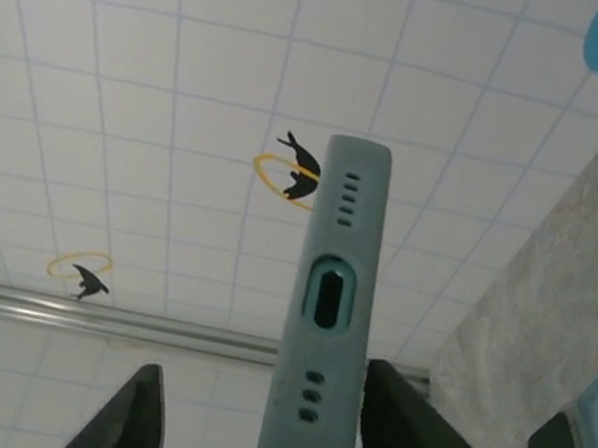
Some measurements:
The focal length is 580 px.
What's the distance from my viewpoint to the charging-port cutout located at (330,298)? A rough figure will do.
The depth is 9 centimetres.

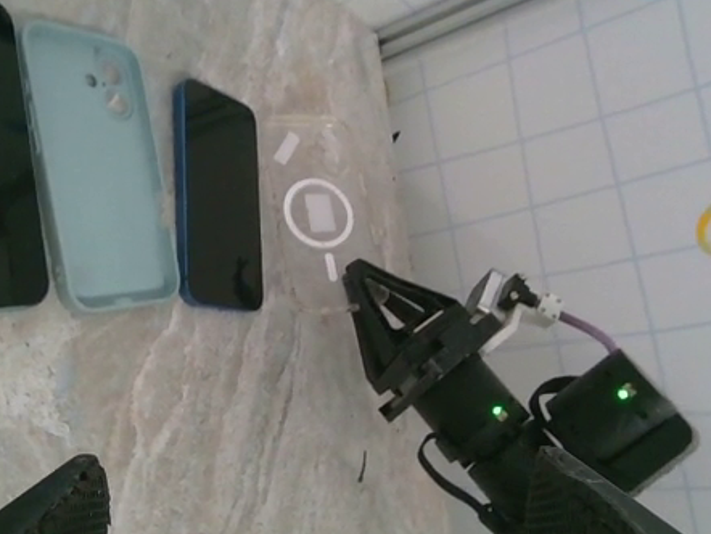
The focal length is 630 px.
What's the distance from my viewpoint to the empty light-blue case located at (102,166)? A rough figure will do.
The depth is 33 centimetres.

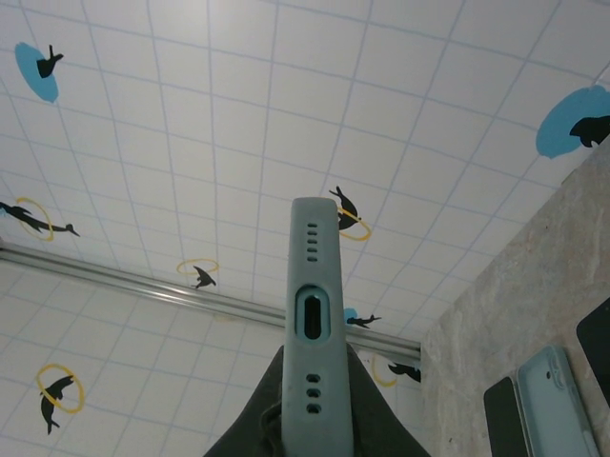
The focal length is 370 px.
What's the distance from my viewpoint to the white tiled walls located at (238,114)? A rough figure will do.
The depth is 48 centimetres.

